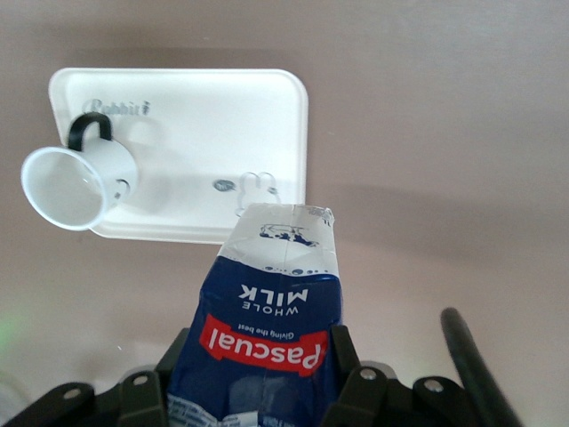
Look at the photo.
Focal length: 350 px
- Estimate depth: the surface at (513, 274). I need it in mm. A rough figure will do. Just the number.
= 459
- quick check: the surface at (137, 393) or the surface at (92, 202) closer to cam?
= surface at (137, 393)
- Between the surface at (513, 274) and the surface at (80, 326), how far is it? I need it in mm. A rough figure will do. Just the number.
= 682
